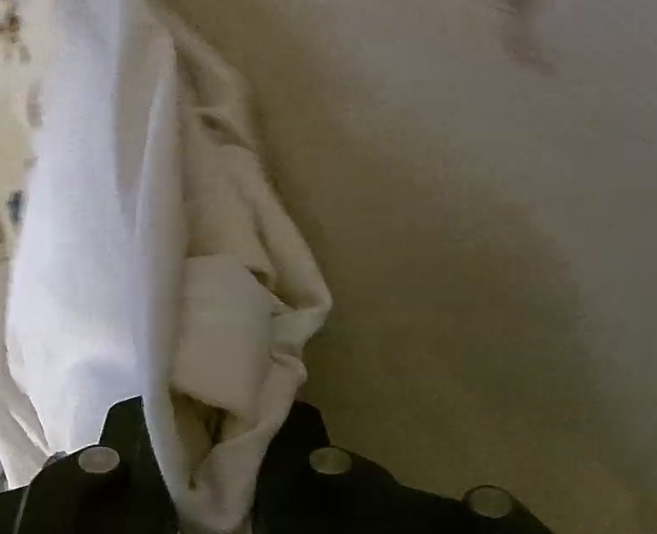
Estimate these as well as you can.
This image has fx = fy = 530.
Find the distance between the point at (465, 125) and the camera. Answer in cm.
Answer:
~9.9 centimeters
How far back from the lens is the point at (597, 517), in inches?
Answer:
~3.8 inches
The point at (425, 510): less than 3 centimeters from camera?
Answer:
No
